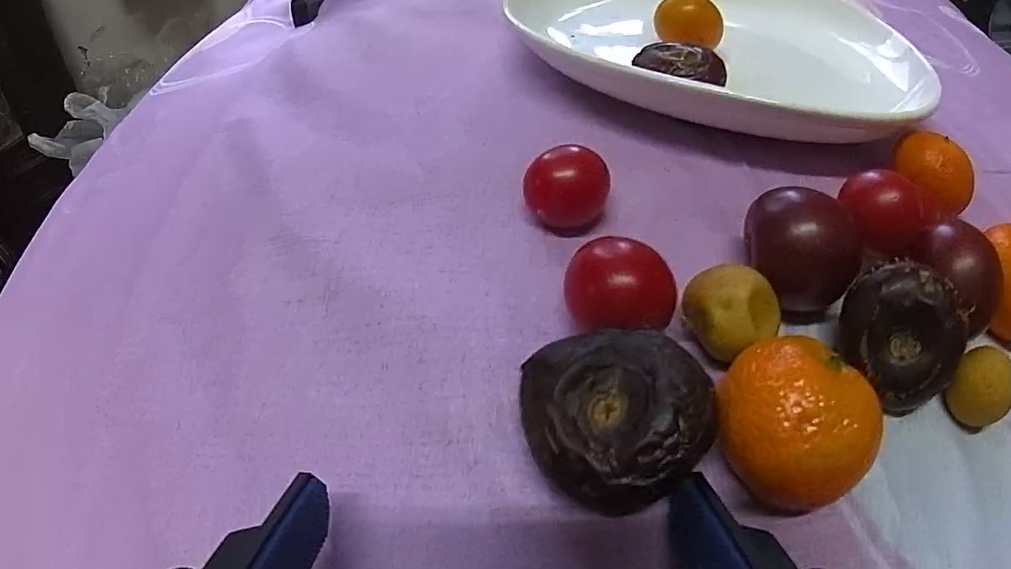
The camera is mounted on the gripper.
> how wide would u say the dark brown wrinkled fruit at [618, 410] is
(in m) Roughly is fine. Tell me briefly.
0.04 meters or so.
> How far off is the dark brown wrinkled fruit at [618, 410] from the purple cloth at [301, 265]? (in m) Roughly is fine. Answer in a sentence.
It's about 0.13 meters.
